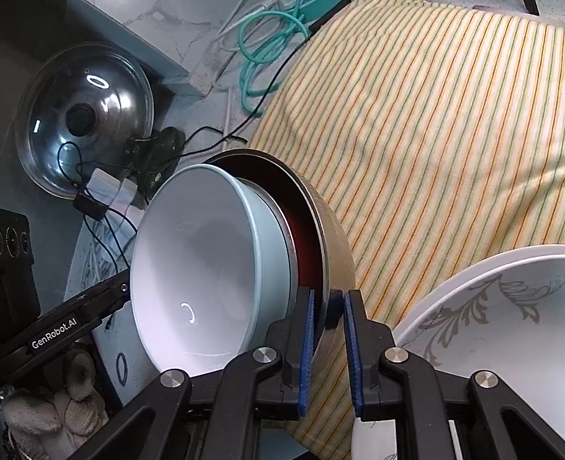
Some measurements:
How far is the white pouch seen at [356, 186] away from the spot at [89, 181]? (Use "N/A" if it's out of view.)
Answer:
N/A
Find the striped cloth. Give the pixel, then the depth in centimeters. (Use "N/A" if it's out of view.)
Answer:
[477, 119], 16.5 centimetres
